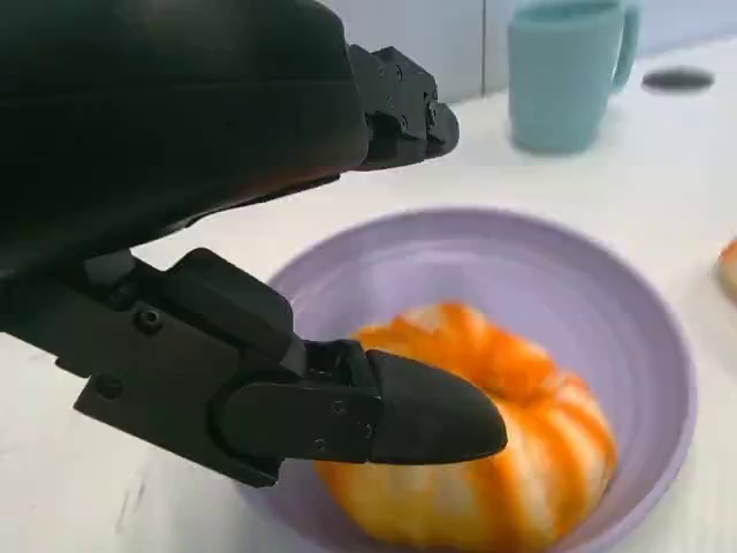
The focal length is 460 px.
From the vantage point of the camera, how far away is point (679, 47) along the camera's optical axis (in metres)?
0.437

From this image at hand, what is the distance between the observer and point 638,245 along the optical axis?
0.804 feet

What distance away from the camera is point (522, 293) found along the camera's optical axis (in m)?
0.224

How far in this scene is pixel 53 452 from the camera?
0.214 meters

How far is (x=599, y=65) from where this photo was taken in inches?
10.86

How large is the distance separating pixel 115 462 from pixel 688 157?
1.245 ft

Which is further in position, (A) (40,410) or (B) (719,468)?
(A) (40,410)

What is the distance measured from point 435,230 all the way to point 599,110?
15.8 centimetres

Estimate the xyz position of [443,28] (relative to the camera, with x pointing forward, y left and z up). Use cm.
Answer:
(38.6, -5.9, 21.5)

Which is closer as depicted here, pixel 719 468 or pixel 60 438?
pixel 719 468

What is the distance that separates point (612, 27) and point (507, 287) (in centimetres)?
16.8

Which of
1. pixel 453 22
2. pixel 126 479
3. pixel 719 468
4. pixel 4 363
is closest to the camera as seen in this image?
pixel 719 468

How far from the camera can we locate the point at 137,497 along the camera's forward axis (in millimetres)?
194

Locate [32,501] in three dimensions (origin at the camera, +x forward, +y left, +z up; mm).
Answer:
(196, 149, -98)

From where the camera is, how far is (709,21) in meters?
0.426

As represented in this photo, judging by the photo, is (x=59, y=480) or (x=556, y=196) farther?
(x=556, y=196)

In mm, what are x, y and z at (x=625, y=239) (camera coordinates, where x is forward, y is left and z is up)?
(251, -140, 22)

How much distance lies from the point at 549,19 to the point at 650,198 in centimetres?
12.8

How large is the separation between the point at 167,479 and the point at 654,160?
0.344 meters

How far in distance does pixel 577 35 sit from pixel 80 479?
1.127 ft

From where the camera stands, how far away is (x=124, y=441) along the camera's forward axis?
0.699 ft

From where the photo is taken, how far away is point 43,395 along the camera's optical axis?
243mm

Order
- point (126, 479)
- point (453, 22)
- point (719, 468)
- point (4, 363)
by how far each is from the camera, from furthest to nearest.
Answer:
1. point (453, 22)
2. point (4, 363)
3. point (126, 479)
4. point (719, 468)
